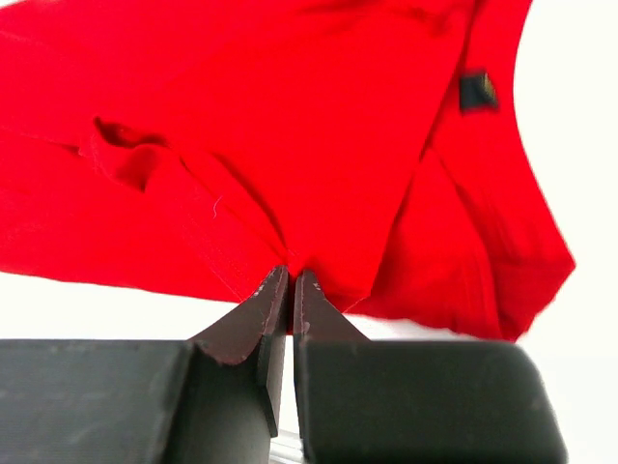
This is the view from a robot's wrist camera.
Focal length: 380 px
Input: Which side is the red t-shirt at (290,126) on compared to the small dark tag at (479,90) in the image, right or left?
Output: left
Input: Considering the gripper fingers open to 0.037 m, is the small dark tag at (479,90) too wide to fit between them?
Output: no
